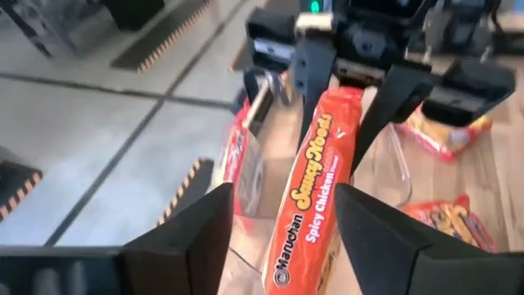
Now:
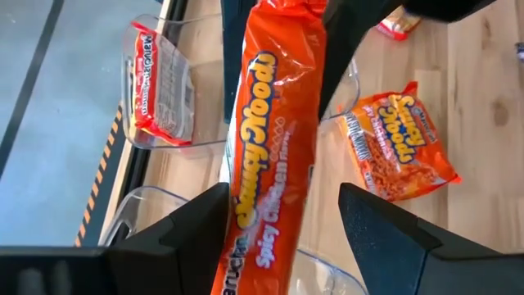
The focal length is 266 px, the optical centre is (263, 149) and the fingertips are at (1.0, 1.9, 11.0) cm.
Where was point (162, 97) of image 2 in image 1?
[242, 176]
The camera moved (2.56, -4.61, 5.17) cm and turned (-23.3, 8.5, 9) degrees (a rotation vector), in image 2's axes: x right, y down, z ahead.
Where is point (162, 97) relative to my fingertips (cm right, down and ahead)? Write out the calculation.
Match in image 1: (242, 176)
Lens distortion: small
Without the rotation = (242, 176) rotated by (23.3, -8.5, -9) degrees = (195, 71)
Disparity in x = 195 − 162 = 33 px
Pixels from centre = 195 − 263 = -68 px
Depth = (focal length × move right − pixels from centre × move ahead) ÷ disparity = (266 × 2.56 − (-68) × 5.17) ÷ 33 = (680.96 − (-351.56)) ÷ 33 = 1032.52 ÷ 33 = 31.3 cm
Right of the camera = (x − centre x) × depth ÷ focal length = (162 − 263) × 31.3 ÷ 266 = -11.9 cm
Down from the camera = (y − centre y) × depth ÷ focal length = (97 − 149) × 31.3 ÷ 266 = -6.1 cm
Offset = (right, down, depth) − fingertips = (-11.9, -6.1, 31.3) − (1.0, 1.9, 11.0) = (-12.9, -8.0, 20.3) cm
If I closed now, would that point be between the fingertips? no
